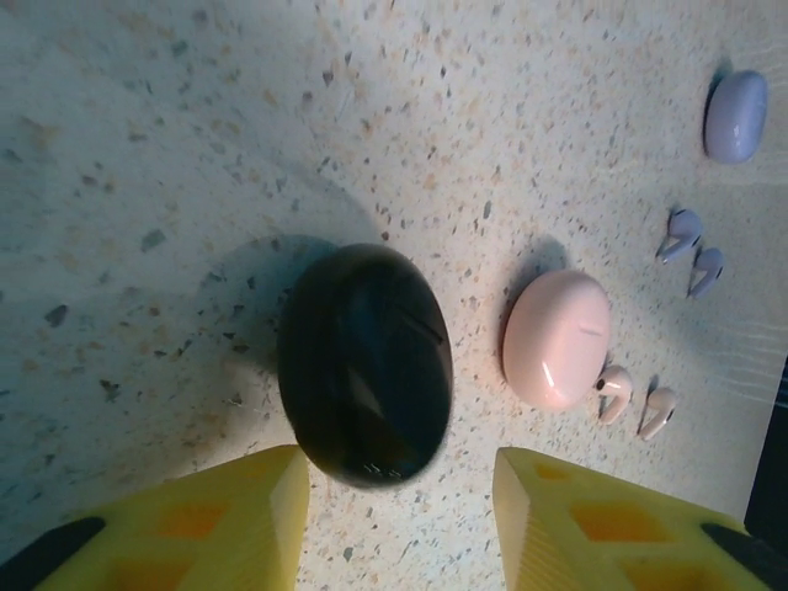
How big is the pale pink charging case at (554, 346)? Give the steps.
Physical size ≈ 4.6 cm
Opposite edges: (545, 408), (567, 270)
Apparent size = √((567 - 545)² + (408 - 270)²) = 140 px
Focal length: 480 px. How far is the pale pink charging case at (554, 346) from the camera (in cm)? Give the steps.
Depth = focal length × physical size / apparent size = 480 × 4.6 / 140 = 15.8 cm
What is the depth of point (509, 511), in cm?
8.0
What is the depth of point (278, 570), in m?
0.08
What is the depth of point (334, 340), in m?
0.08
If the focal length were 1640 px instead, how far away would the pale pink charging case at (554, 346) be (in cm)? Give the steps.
Depth = focal length × physical size / apparent size = 1640 × 4.6 / 140 = 53.9 cm
